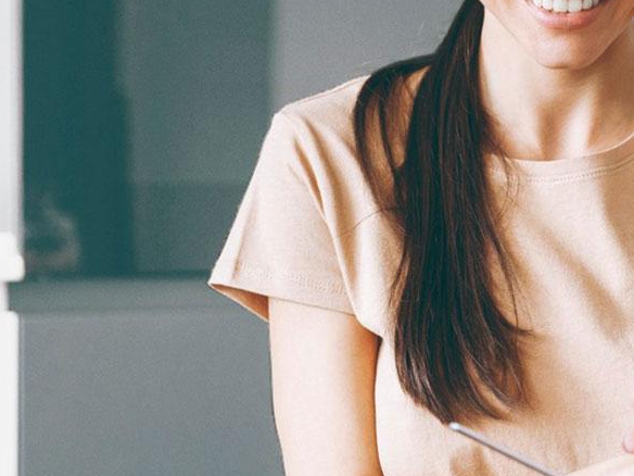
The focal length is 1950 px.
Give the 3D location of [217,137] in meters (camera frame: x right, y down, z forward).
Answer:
(-0.11, -0.11, 2.16)

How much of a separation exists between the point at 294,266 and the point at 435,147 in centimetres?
16

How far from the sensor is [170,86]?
7.02 feet

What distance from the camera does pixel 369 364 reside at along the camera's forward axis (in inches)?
62.5

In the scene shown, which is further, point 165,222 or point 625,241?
point 165,222

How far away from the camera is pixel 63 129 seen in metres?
2.09

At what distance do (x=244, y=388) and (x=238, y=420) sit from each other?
35 mm

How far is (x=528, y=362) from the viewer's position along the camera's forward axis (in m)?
1.58

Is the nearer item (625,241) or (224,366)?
(625,241)

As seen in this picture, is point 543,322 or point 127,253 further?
point 127,253

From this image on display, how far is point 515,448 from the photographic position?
1548 millimetres

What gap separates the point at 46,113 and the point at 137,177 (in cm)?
12

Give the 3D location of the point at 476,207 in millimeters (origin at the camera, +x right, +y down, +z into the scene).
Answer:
(133, -26, 1624)

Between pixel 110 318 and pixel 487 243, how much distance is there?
24.1 inches

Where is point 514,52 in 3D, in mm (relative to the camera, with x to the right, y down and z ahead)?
(171, -161, 1684)

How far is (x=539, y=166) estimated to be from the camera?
64.5 inches

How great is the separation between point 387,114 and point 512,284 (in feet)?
0.62

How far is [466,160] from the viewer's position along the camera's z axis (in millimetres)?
1635

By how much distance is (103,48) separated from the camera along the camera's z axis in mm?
2101

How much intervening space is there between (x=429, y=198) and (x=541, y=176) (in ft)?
0.33

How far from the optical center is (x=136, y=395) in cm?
212
